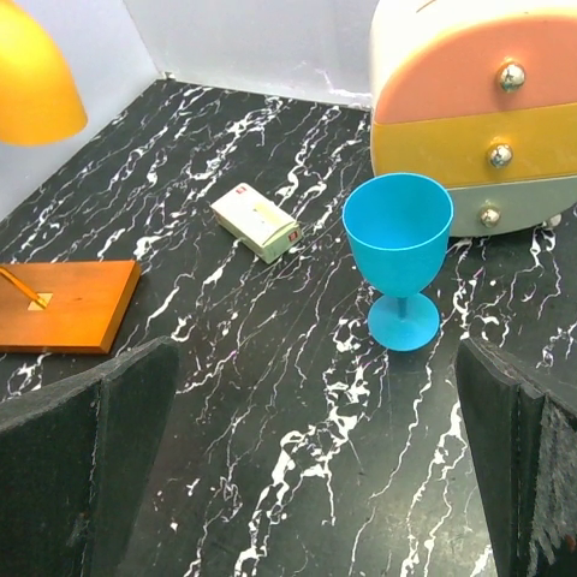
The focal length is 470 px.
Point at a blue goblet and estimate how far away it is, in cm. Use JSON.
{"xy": [398, 213], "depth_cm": 40.9}
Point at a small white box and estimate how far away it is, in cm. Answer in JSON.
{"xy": [247, 213], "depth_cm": 57.6}
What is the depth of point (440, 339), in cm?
47.9
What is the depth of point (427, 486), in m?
0.400
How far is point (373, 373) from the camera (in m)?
0.468
